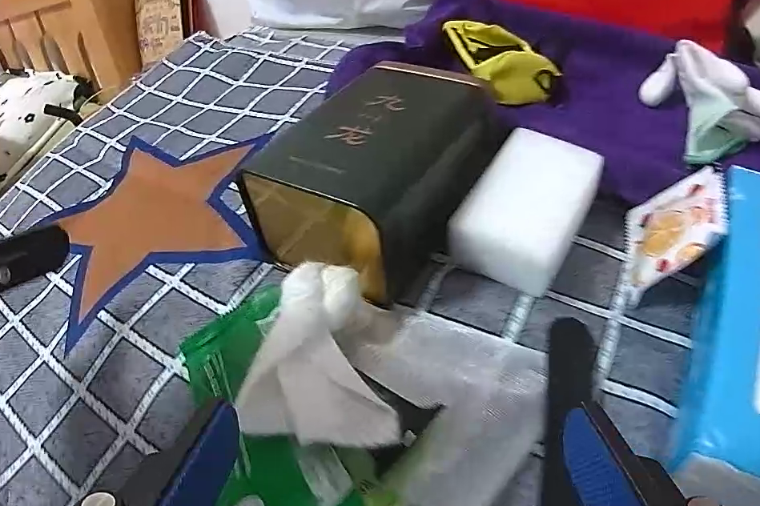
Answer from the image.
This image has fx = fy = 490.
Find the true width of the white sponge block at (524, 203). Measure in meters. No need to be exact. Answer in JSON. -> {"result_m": 0.05}
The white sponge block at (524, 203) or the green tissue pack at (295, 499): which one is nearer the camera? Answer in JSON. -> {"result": "green tissue pack"}
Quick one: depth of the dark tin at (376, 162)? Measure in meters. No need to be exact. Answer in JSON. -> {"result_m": 0.20}
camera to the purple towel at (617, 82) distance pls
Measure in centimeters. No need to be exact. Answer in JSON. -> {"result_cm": 36}
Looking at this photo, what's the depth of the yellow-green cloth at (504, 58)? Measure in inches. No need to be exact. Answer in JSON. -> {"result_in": 12}
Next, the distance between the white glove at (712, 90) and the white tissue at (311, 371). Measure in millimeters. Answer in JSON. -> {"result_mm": 312}
